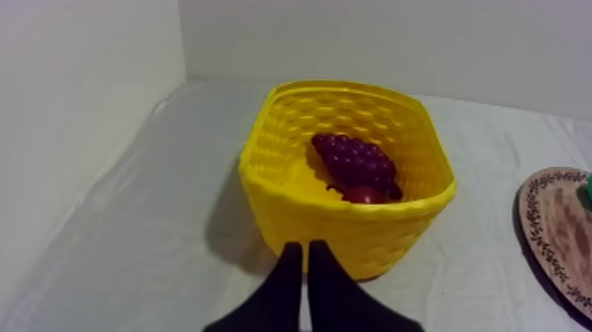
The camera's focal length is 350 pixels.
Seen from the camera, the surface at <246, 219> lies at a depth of 40.0 centimeters.
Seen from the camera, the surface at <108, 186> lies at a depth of 46.8 centimeters.
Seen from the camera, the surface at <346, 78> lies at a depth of 71.0 centimeters.
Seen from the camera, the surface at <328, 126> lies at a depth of 46.8 centimeters.
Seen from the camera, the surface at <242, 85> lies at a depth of 71.3 centimeters.
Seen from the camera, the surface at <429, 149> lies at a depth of 35.4 centimeters.
